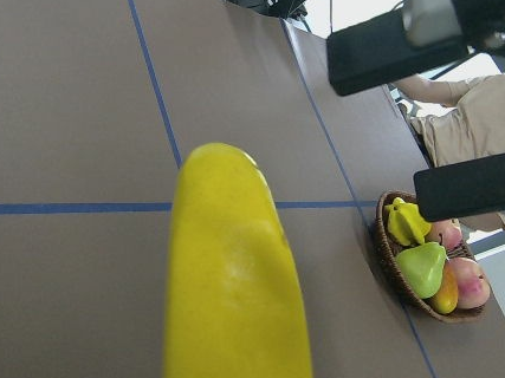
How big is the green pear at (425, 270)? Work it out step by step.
Real size ≈ 7.2 cm
Endpoints: (418, 246), (433, 293)
Size in pixels = √((433 - 418)² + (293 - 246)²) = 49 px
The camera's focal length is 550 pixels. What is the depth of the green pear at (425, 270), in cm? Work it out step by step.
Depth = focal length · real size / size in pixels = 550 · 7.2 / 49 = 80.8 cm
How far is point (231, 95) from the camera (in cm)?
84.7
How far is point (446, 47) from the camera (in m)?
0.19
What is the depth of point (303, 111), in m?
0.98
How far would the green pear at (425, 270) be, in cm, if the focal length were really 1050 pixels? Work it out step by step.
Depth = focal length · real size / size in pixels = 1050 · 7.2 / 49 = 154.3 cm
